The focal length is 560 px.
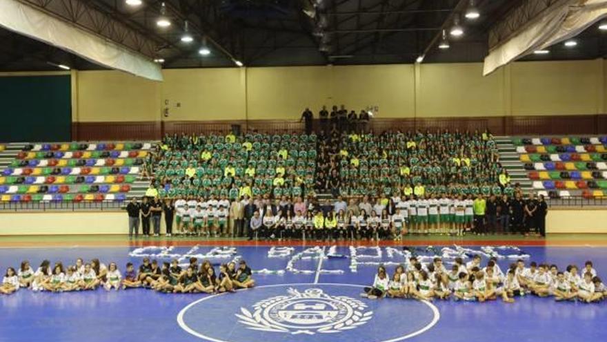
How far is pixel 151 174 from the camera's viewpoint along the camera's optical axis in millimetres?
31359

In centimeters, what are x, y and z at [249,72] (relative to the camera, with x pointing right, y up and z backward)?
(-367, 669, -3803)

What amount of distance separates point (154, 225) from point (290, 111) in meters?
14.4

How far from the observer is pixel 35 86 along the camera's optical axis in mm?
37469

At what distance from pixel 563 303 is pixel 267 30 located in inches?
1092

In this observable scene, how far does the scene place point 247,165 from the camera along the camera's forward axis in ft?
100

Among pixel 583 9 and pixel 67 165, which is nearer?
pixel 583 9

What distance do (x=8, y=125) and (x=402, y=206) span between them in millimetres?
27108

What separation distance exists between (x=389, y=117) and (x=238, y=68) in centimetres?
1071

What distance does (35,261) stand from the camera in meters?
20.3

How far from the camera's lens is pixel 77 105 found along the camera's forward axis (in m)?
37.7

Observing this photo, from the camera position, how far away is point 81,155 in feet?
114

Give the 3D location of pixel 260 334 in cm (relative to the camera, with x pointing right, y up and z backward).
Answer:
(-88, -333, -1145)

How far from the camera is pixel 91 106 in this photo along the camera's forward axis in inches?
1489

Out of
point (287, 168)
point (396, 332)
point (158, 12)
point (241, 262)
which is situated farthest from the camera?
point (287, 168)

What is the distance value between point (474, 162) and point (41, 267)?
21611mm

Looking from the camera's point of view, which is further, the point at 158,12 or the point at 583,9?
the point at 158,12

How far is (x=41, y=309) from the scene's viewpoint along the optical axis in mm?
13773

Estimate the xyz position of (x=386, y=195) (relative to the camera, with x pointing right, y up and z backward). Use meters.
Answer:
(3.96, -1.15, -26.72)

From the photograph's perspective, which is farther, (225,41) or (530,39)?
(225,41)

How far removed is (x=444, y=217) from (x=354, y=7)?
13.3 meters

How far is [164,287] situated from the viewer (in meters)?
15.3

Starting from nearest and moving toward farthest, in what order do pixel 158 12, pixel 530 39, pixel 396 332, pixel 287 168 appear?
pixel 396 332 < pixel 530 39 < pixel 158 12 < pixel 287 168
